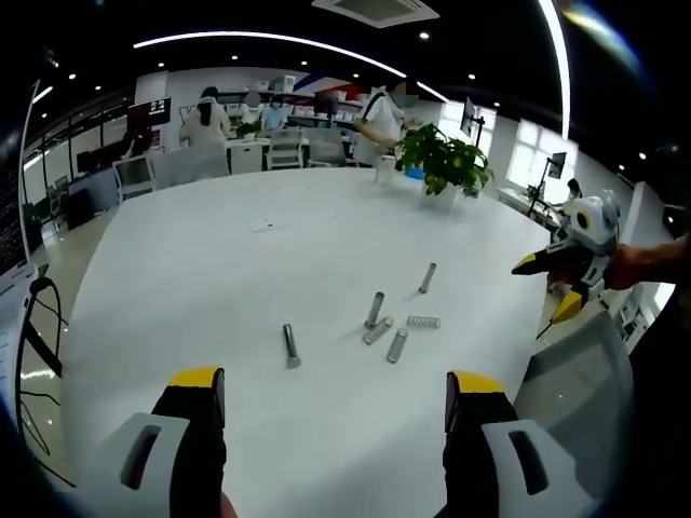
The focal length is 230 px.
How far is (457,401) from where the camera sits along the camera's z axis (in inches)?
2.93

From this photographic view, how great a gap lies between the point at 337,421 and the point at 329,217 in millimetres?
503

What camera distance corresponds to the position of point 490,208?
3.737ft

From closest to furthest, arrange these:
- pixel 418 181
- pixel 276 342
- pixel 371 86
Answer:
pixel 276 342
pixel 418 181
pixel 371 86

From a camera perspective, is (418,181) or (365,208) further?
(418,181)

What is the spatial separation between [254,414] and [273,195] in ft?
2.182

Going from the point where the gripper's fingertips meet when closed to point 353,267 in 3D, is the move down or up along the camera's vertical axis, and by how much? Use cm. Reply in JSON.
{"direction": "up", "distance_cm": 6.2}

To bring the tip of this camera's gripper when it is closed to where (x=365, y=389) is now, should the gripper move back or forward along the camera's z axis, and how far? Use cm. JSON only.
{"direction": "forward", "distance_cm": 11.5}

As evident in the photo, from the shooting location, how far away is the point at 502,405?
2.50 inches

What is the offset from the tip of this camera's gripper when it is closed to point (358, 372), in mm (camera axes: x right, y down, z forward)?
(18, 63, 133)

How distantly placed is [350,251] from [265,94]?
582.6cm

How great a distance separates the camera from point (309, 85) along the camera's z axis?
14.708 feet

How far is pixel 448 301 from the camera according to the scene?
0.377 metres

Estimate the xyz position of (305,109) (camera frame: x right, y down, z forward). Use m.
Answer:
(-0.876, -3.967, 4.642)

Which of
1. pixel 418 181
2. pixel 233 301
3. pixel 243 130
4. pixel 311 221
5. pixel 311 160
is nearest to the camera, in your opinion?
pixel 233 301

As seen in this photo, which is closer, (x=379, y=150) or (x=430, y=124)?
(x=430, y=124)

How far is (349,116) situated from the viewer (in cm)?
487.6

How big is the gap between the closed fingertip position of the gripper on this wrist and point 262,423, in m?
0.141

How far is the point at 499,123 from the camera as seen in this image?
11.913ft

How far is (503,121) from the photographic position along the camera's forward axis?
3519mm

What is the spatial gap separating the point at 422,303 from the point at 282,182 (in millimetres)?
734

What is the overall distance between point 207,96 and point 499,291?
9.057 ft

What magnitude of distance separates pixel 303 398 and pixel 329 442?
57mm

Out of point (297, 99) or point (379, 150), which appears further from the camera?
point (297, 99)

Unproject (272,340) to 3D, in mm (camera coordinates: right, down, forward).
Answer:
(-85, 90, 269)

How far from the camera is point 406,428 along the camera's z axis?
7.55 inches

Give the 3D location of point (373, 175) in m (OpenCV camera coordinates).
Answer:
(0.183, -0.522, 1.192)
